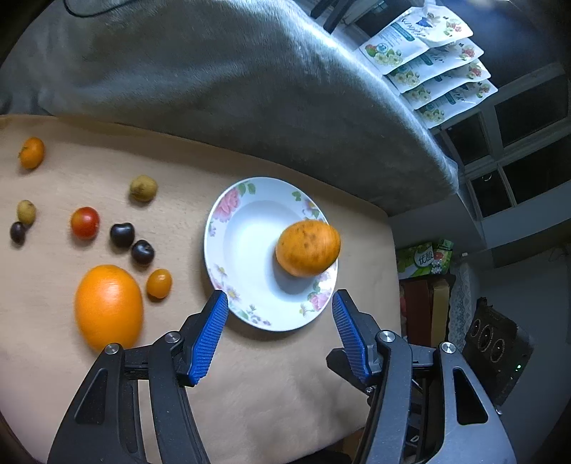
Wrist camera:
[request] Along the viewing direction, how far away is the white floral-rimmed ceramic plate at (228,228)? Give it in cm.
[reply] 22.8 cm, roughly.
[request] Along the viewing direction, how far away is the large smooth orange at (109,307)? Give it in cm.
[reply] 11.6 cm, roughly.
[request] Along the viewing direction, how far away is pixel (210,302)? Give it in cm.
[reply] 10.4 cm, roughly.
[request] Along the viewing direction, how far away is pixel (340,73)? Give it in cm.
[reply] 15.5 cm, roughly.
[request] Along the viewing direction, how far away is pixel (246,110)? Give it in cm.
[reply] 18.6 cm, roughly.
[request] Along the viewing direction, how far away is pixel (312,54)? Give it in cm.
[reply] 13.7 cm, roughly.
